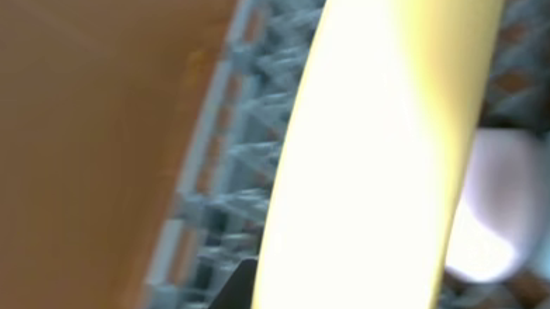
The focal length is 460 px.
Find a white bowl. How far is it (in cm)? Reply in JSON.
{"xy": [498, 202], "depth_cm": 29.8}
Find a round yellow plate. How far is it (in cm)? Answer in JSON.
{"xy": [384, 113], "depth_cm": 6.0}
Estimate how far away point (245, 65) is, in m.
0.555
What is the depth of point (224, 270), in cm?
49.4
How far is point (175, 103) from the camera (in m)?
0.707
